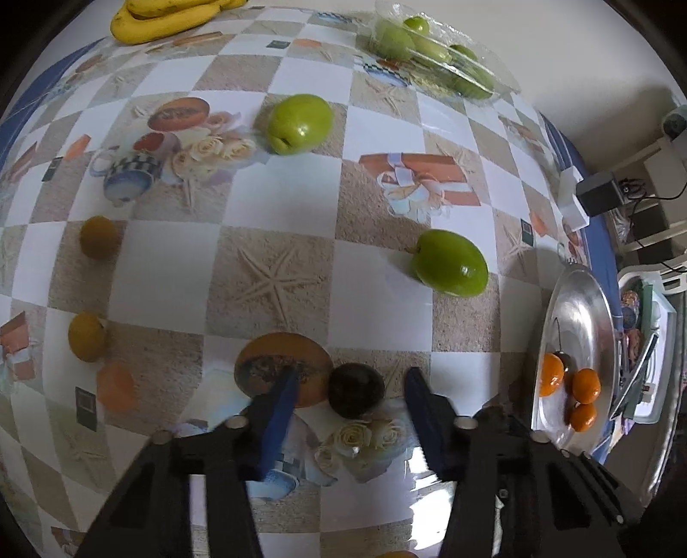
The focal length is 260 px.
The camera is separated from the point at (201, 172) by 5 inches.
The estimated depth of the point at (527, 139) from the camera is 10 inches.
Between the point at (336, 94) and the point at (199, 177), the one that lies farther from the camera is the point at (336, 94).
